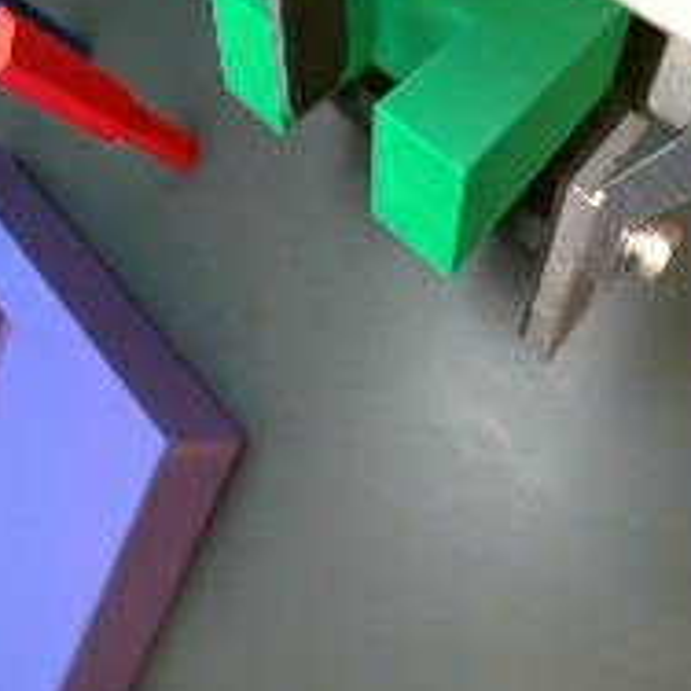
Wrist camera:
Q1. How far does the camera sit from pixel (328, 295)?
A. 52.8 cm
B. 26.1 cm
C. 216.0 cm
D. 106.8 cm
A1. B

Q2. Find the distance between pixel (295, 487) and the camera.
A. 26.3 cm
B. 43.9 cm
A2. A

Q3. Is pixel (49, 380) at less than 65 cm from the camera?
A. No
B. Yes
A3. B

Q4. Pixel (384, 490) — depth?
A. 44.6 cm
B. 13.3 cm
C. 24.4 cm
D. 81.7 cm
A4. C

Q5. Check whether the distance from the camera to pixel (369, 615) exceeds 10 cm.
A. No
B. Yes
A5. B

